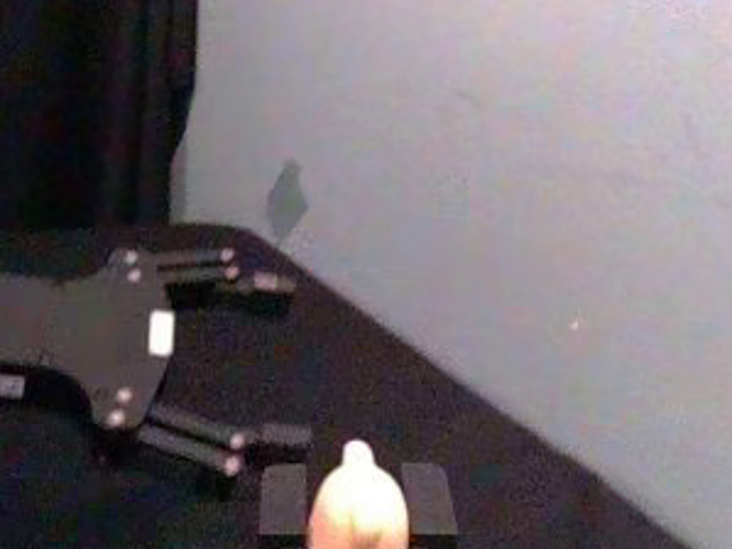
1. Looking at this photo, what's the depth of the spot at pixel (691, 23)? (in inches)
19.0 in
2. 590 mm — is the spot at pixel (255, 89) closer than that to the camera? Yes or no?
no
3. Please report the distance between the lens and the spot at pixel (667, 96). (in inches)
19.7 in
